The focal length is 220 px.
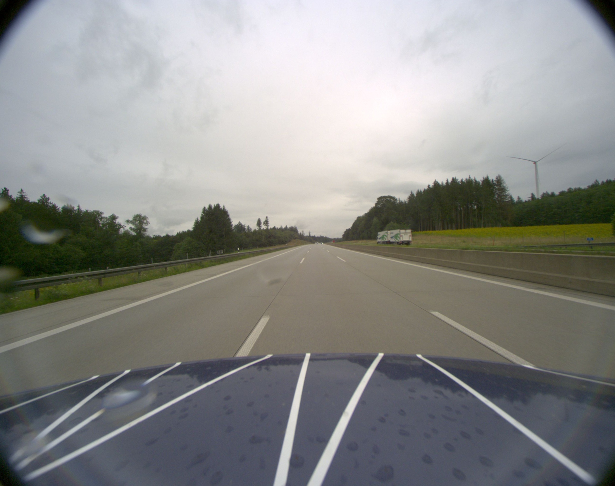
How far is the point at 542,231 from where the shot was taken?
58293 millimetres

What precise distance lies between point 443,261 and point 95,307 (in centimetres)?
1534

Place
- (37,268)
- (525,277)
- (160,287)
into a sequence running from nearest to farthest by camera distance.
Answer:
(525,277) → (160,287) → (37,268)

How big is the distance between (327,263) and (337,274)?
554 cm

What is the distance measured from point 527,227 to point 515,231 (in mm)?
16681

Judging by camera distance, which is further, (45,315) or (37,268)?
(37,268)

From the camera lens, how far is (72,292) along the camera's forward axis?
7.74m

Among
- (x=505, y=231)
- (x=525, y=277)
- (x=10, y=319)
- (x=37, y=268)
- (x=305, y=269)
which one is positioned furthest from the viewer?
(x=37, y=268)

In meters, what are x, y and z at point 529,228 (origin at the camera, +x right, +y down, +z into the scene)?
(73.70, -5.59, 72.15)

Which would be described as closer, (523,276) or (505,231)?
(523,276)

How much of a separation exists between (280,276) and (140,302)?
5818mm

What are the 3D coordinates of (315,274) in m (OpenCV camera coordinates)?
(0.34, 1.50, 11.12)

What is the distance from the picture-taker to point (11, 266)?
6163cm

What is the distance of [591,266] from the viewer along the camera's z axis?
5809 millimetres

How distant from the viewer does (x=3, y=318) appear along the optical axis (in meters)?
5.49

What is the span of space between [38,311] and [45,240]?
110 meters

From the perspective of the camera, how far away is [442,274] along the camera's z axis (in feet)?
32.7

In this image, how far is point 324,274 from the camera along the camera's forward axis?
11.0m

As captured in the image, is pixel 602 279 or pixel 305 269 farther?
pixel 305 269

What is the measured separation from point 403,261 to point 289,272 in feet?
28.4

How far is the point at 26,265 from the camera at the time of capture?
7052 cm

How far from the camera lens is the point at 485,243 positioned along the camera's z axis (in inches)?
1430

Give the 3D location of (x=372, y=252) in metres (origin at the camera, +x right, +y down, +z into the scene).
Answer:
(8.14, 0.87, 27.36)
